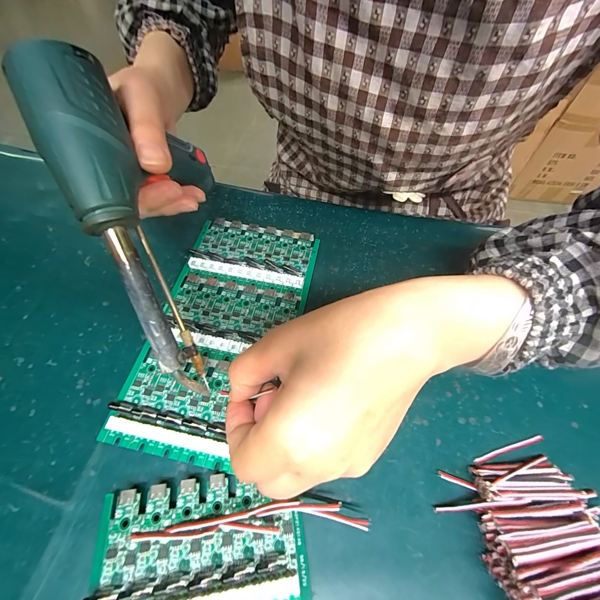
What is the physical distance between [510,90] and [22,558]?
14.63 inches

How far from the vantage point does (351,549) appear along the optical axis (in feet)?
0.509

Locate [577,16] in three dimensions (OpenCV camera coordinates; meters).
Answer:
(0.135, -0.138, 0.141)

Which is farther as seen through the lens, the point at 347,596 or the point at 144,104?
the point at 144,104

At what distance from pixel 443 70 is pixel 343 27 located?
6.6 cm

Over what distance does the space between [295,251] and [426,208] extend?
163 mm

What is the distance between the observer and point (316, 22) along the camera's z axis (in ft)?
0.578

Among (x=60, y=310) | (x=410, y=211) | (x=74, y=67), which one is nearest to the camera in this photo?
(x=74, y=67)

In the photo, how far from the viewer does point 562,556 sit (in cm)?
13.9

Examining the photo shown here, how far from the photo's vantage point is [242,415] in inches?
6.65

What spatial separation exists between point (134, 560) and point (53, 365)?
0.448ft

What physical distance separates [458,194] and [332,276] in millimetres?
178

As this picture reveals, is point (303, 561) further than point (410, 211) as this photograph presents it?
No

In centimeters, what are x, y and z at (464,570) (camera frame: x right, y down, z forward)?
(8.7, 14.2, 15.3)

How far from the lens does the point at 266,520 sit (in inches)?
6.18

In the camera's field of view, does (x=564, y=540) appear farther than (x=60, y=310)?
No

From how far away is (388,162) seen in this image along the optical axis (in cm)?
23.3

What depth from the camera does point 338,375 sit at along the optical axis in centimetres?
12.3

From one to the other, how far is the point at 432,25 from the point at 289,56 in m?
0.089

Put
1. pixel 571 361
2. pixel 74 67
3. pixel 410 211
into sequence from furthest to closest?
pixel 410 211, pixel 571 361, pixel 74 67

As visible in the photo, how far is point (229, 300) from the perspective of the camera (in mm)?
228

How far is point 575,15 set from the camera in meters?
0.141

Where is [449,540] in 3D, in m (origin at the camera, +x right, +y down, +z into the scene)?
(0.082, 0.131, 0.158)
